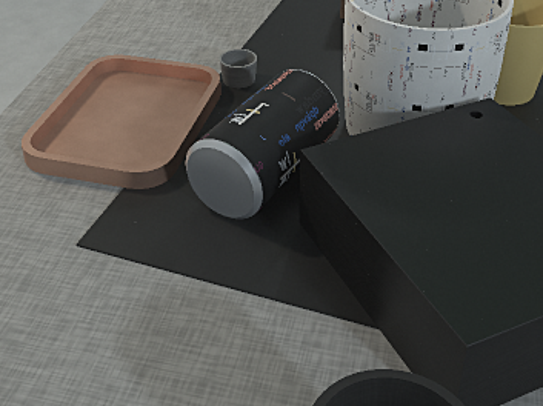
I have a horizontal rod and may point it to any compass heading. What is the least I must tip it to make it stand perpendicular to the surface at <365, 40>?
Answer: 1°
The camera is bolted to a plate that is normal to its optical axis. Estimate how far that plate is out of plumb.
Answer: 39°
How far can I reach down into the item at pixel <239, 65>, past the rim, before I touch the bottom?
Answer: 2 cm
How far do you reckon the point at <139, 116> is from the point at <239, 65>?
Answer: 12 cm
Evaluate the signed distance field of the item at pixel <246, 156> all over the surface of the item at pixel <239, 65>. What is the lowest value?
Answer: 7 cm
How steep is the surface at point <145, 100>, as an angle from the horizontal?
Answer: 0°
